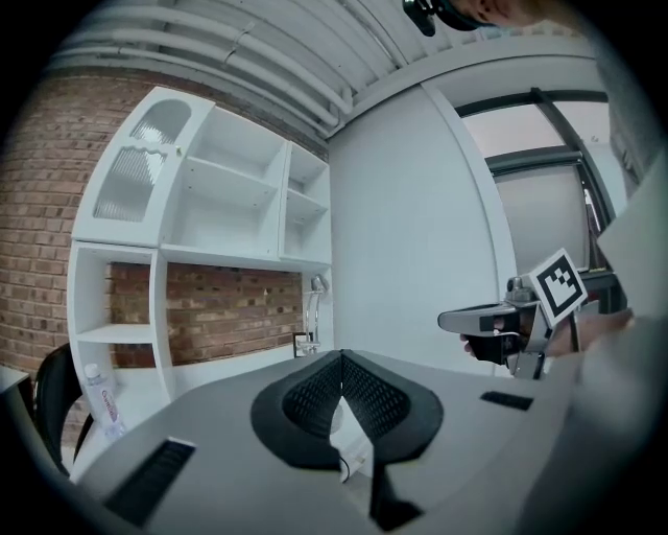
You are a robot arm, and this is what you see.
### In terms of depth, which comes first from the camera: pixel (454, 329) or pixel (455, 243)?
Pixel (454, 329)

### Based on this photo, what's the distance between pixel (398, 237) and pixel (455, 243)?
319 mm

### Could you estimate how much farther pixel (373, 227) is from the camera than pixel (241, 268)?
259 mm

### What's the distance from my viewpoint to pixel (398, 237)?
887 mm

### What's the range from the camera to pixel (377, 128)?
983 mm

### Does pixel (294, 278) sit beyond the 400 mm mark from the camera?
Yes

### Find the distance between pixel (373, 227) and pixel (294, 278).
608 mm

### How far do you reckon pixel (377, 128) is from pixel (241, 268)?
1406 mm

